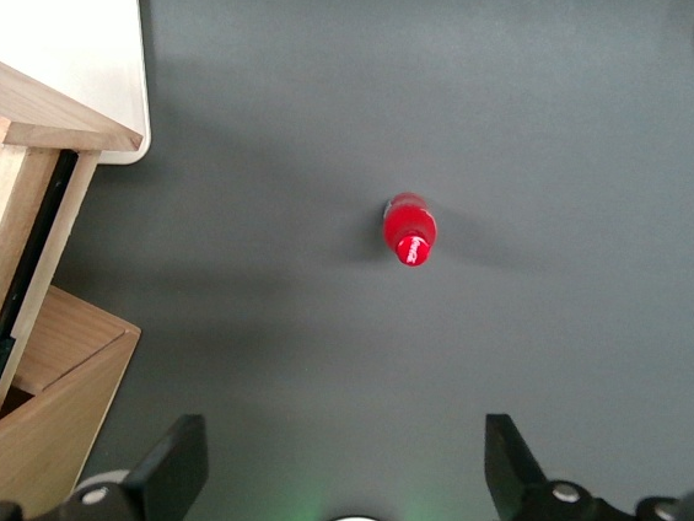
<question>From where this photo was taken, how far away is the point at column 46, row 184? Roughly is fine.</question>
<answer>Approximately 34 centimetres.</answer>
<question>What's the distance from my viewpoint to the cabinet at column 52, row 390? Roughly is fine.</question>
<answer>It's roughly 48 centimetres from the lens.</answer>
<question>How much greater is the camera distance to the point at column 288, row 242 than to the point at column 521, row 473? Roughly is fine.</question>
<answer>Around 48 centimetres deeper.</answer>
